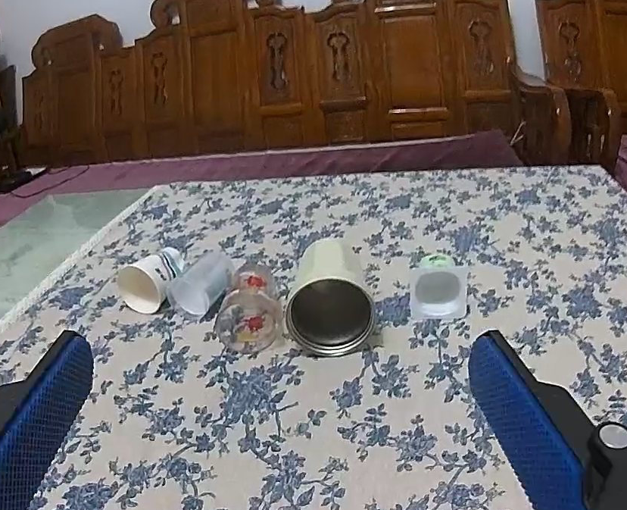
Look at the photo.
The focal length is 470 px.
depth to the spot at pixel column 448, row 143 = 1.38 m
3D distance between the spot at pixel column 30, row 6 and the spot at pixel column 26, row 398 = 2.35 m
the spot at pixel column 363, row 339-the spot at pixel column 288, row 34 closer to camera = the spot at pixel column 363, row 339
